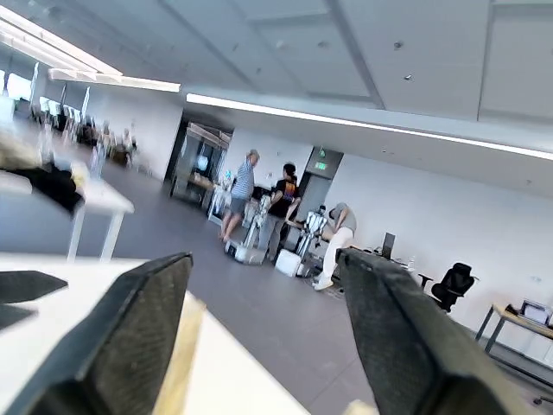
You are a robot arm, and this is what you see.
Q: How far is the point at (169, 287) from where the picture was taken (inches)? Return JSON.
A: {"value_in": 3}
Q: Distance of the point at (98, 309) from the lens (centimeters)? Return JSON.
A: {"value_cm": 6}
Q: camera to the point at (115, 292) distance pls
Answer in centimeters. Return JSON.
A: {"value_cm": 7}
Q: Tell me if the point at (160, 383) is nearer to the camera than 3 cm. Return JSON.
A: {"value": false}
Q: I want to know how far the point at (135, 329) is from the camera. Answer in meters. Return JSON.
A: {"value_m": 0.06}
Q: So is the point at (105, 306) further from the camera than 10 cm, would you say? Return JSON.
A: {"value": false}
